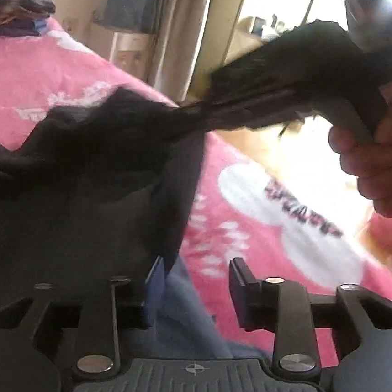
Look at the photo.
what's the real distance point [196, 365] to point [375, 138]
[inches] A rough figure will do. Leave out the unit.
6
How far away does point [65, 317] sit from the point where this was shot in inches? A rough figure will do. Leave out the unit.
3
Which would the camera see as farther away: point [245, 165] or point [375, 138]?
point [245, 165]
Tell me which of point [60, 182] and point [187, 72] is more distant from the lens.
point [187, 72]
